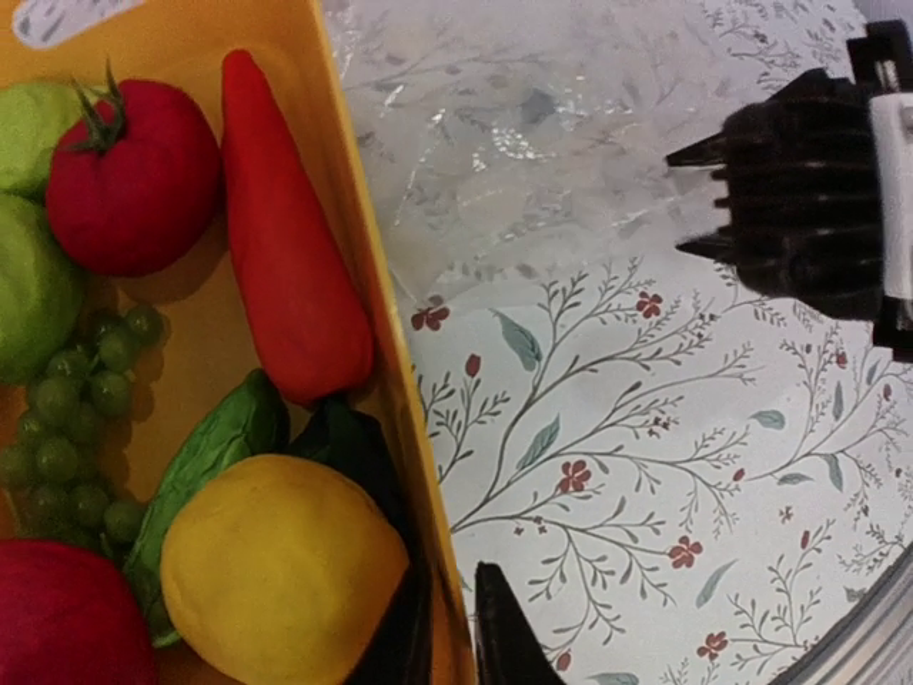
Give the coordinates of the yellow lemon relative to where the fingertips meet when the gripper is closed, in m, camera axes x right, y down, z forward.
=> (-0.042, 0.005, 0.009)
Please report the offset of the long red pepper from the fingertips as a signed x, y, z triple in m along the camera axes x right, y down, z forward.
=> (-0.058, -0.085, 0.069)
